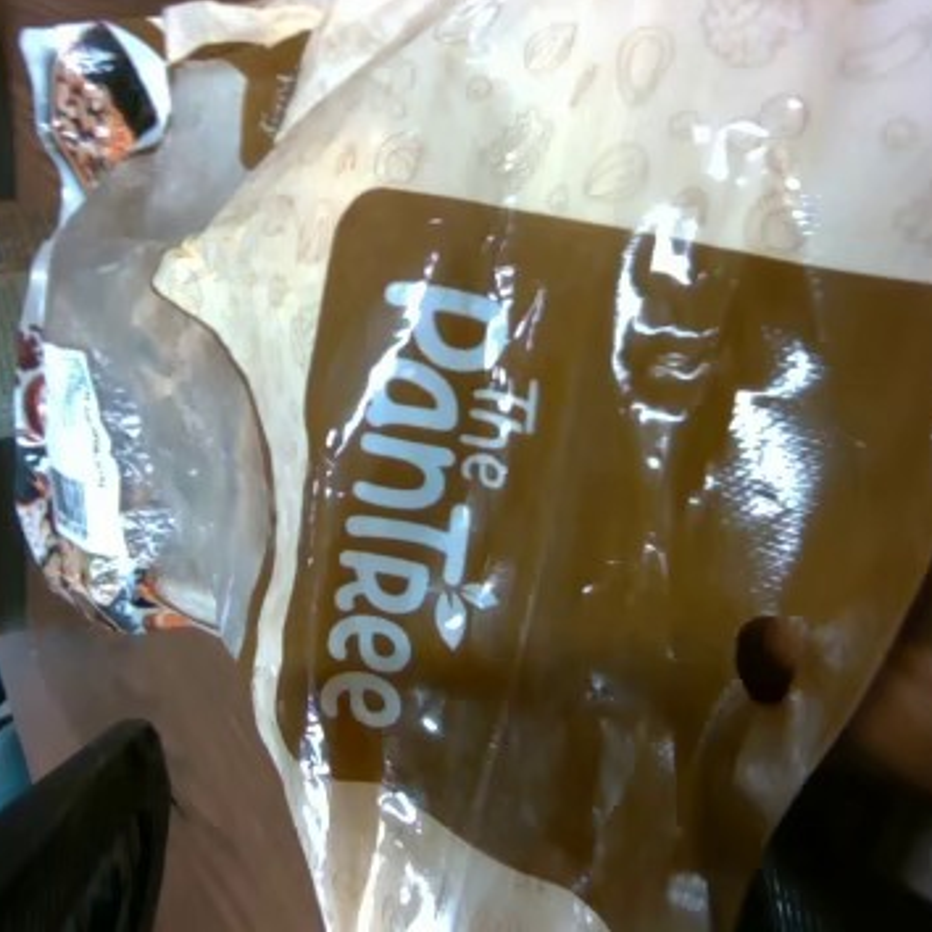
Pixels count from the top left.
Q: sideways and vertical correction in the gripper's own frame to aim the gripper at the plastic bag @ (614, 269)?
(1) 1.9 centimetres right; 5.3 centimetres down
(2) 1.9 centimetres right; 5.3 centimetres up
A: (2) 1.9 centimetres right; 5.3 centimetres up
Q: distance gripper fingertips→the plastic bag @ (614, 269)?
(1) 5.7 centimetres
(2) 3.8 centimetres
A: (1) 5.7 centimetres
